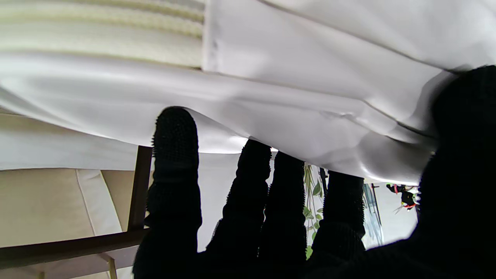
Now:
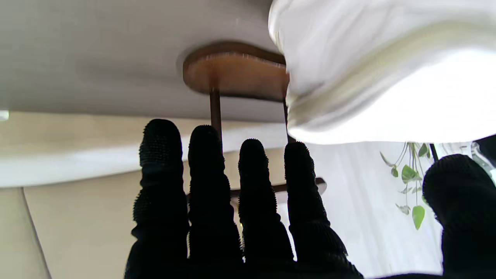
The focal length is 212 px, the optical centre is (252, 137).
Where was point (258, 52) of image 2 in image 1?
out of view
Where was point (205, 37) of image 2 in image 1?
out of view
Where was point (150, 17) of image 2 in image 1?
out of view
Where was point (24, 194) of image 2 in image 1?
out of view
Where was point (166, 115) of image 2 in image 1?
out of view
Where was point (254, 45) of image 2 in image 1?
out of view
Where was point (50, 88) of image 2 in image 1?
out of view
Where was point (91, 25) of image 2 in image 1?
out of view
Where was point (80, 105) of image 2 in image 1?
out of view
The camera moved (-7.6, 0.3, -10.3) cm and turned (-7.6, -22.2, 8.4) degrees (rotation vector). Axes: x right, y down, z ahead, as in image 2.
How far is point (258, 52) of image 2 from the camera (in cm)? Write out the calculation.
Same point in image 1: out of view, so can't triangulate
Estimated depth ≈ 23.9 cm
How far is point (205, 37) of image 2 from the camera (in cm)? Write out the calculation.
Same point in image 1: out of view, so can't triangulate
Estimated depth ≈ 20.7 cm
